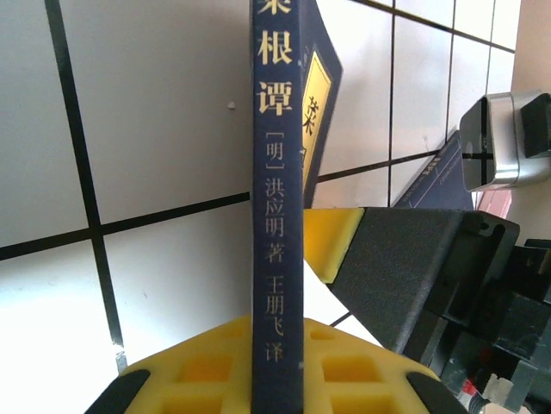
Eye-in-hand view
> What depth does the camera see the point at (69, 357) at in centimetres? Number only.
11.8
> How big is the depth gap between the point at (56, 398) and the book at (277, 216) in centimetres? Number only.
6.3
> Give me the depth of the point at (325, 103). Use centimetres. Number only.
15.9
